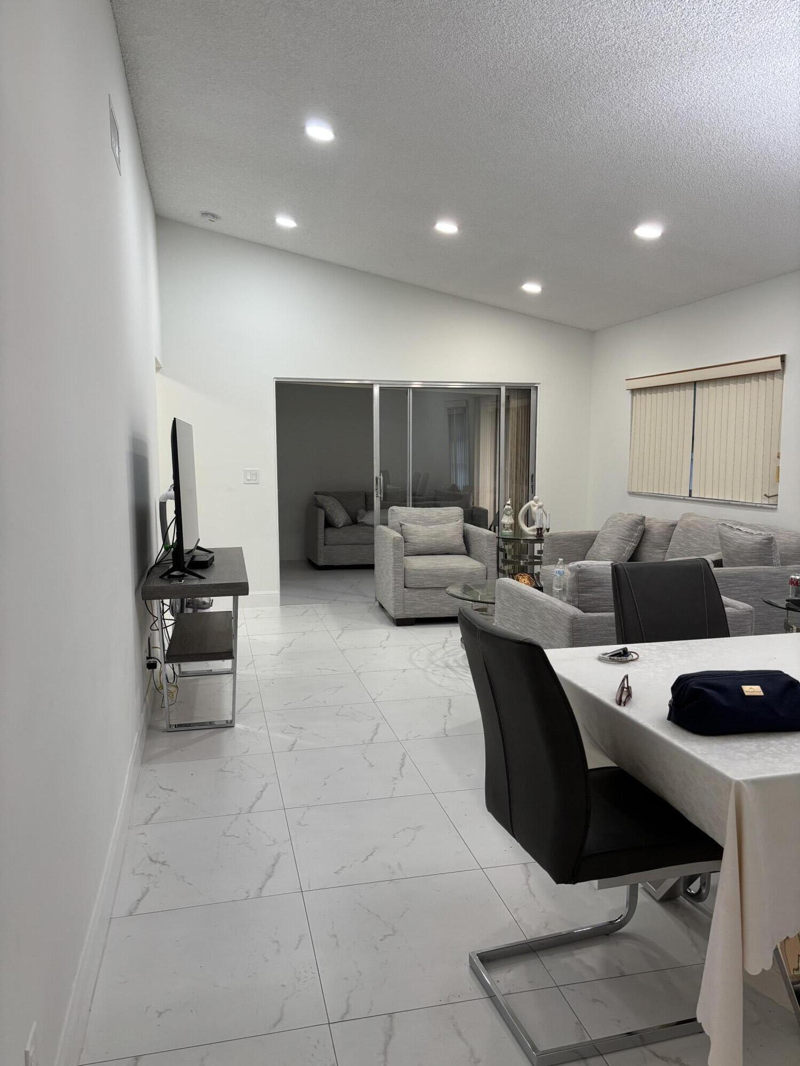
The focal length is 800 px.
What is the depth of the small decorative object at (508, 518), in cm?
703.3
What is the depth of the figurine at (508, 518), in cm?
703.3
